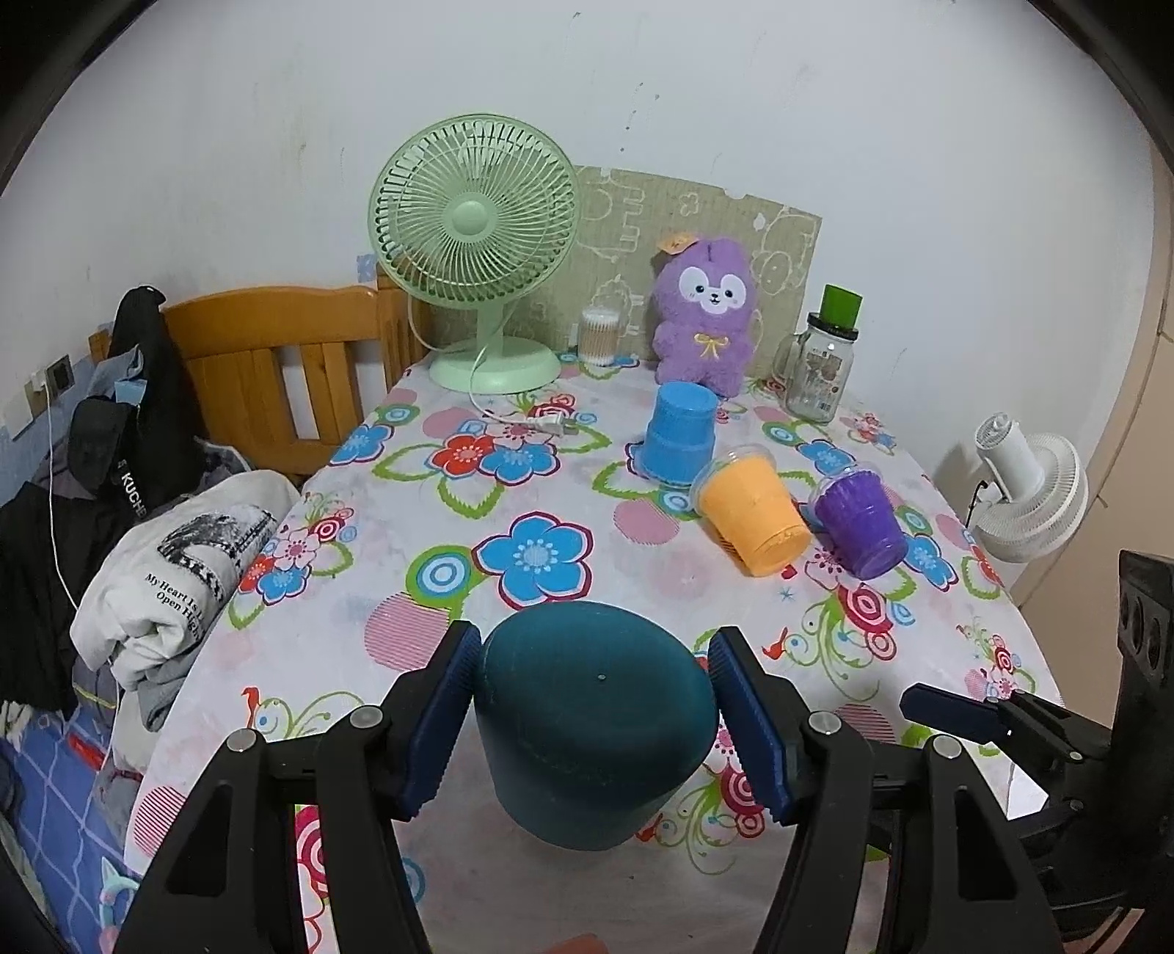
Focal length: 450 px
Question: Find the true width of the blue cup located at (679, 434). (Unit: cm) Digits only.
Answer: 6.1

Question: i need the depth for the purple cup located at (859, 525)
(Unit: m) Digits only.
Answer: 0.313

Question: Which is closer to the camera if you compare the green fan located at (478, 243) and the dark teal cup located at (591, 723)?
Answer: dark teal cup

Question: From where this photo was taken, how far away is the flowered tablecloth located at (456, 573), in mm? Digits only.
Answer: 300

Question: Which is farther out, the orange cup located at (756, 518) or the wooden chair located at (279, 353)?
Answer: wooden chair

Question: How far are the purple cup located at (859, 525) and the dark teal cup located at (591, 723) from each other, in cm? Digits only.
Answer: 30.9

